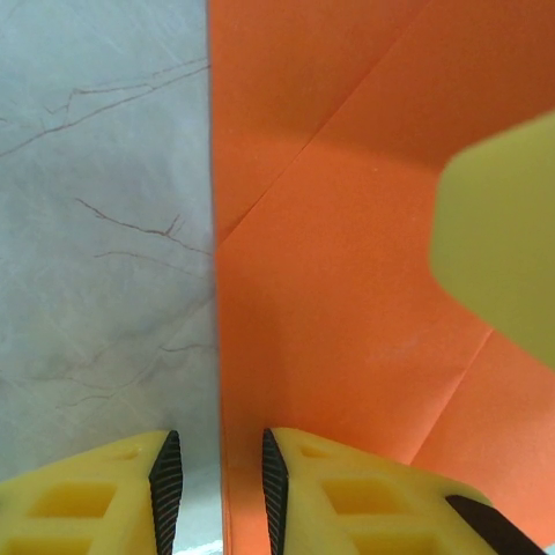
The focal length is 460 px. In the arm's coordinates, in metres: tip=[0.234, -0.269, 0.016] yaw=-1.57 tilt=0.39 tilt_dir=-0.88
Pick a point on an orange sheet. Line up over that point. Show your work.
Orange sheet: pixel (343, 346)
Spot straight below the gripper: (216, 446)
Gap right in the image ~ 0.027 m
Gap up in the image ~ 0.019 m
Image right, in the arm's axes = (cos(yaw), sin(yaw)) = (cos(-1.57), sin(-1.57)) = (0.001, -1.000)
Image up, in the arm's axes = (-sin(yaw), cos(yaw)) = (1.000, 0.001)
Move = gap right * image right + gap up * image up = 0.027 * (0.001, -1.000) + 0.019 * (1.000, 0.001) = (0.019, -0.027) m
Goal = tip + move = (0.234, -0.269) + (0.019, -0.027) = (0.253, -0.296) m
Length of the move = sqrt(0.019**2 + (-0.027)**2) = 0.033 m
Lined up before moving (within 0.02 m)? 0.033 >= 0.02, so no
